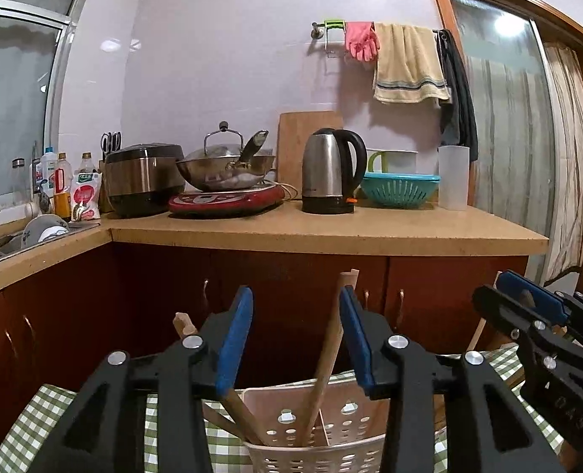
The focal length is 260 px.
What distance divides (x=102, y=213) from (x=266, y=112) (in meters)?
0.801

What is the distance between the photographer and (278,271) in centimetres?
53.8

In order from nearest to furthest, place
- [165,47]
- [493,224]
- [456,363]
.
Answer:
1. [456,363]
2. [493,224]
3. [165,47]

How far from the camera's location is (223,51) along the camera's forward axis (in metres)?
0.962

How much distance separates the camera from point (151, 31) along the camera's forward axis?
0.990 meters

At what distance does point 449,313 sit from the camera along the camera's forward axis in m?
0.487

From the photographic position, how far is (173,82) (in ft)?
3.429

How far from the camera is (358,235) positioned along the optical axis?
47.9cm

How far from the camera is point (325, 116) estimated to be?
0.943m

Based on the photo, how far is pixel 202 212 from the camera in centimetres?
65.8

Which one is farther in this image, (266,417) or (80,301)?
(80,301)

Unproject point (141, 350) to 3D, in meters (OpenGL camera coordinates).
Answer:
(-0.510, -0.390, -0.717)

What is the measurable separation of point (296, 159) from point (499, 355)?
3.022 feet

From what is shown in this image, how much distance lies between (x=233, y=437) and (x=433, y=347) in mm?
489

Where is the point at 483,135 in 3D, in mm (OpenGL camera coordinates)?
(1035, 535, -1042)

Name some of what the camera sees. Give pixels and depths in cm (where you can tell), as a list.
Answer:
- green-checked tablecloth [26,433]
- white perforated plastic caddy [322,458]
- long wooden chopstick [326,357]: 18.9 cm

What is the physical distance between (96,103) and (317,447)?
157.0 cm

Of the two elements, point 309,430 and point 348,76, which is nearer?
point 309,430
